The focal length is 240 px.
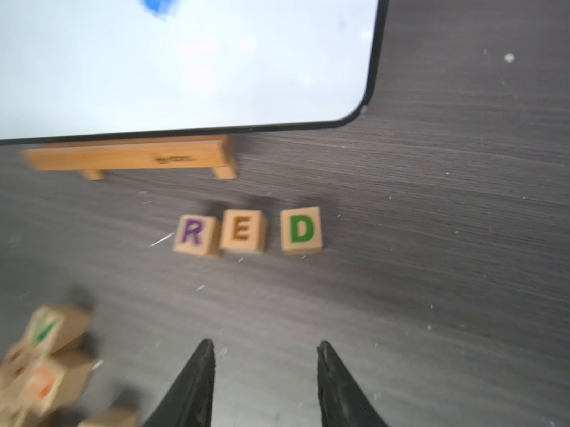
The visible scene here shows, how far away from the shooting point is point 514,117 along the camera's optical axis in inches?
8.27

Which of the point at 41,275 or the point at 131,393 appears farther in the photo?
the point at 41,275

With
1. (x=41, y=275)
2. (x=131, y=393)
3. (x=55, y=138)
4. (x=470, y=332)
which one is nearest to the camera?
(x=470, y=332)

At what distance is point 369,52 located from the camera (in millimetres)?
140

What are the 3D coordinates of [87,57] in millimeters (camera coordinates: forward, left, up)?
(168, 142, 105)

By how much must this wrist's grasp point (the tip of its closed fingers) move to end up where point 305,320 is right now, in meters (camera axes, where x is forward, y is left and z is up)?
(0.098, -0.018, -0.029)

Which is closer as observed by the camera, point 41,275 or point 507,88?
point 507,88

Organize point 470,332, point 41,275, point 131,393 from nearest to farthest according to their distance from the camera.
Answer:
point 470,332 → point 131,393 → point 41,275

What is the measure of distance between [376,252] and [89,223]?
0.297 m

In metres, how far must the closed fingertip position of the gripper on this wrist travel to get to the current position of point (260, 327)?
0.110

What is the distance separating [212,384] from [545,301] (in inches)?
8.73

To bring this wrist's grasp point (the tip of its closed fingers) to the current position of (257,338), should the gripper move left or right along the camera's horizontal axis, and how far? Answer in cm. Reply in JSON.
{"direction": "left", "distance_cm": 2.0}

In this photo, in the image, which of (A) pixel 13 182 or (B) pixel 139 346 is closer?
(B) pixel 139 346

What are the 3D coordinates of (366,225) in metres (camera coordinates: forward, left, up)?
(0.206, -0.069, -0.010)

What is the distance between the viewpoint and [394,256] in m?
0.195

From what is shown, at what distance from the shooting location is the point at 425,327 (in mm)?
177

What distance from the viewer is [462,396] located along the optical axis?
16.3 cm

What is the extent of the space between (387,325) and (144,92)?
24.8cm

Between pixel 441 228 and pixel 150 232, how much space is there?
266mm

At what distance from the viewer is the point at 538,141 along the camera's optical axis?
201 mm

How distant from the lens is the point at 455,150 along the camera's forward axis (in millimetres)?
210

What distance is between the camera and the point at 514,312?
0.562 feet

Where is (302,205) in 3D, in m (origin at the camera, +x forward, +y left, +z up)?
(0.220, -0.016, 0.007)

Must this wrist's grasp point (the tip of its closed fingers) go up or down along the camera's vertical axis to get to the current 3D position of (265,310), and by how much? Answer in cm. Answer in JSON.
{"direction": "down", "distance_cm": 2.5}

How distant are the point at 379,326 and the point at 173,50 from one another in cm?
23.3

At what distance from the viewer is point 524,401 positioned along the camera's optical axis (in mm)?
157

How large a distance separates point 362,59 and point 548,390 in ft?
0.742
